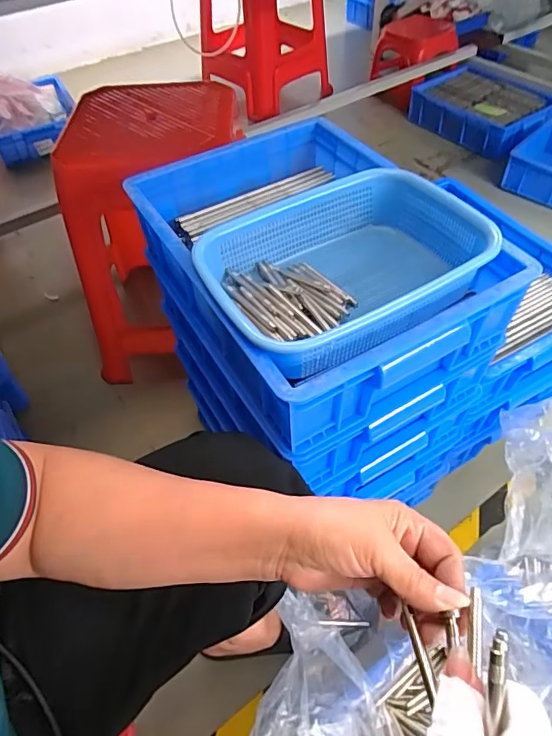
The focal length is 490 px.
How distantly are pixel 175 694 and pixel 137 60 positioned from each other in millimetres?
2195

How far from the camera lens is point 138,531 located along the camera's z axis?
12.85 inches

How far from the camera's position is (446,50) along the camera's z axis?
1728 millimetres

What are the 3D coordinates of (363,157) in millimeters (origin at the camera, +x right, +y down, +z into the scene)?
(117, -281, 651)

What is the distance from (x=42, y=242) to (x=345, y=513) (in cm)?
133.2

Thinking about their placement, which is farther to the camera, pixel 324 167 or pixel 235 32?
pixel 235 32

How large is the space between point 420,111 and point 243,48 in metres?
0.72

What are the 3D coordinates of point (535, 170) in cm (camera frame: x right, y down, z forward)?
(73.6, -56.0, 138.4)

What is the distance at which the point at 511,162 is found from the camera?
4.625ft

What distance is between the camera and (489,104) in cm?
160.6

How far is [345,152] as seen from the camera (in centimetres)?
67.3

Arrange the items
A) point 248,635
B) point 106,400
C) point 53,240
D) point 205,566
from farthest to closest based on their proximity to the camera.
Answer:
1. point 53,240
2. point 106,400
3. point 248,635
4. point 205,566

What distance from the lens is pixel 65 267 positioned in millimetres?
1395

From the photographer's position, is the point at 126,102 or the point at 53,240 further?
the point at 53,240

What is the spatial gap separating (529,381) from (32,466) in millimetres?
721

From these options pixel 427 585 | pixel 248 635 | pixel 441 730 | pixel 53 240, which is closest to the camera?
pixel 441 730

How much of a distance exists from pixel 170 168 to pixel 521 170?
117.6 cm

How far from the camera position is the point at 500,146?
4.952 feet

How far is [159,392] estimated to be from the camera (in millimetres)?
1038

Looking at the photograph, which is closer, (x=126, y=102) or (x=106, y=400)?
(x=126, y=102)

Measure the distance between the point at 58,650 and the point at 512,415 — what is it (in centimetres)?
71.8

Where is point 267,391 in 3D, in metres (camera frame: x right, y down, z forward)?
(-0.008, 0.025, 0.506)

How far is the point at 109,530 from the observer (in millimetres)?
329
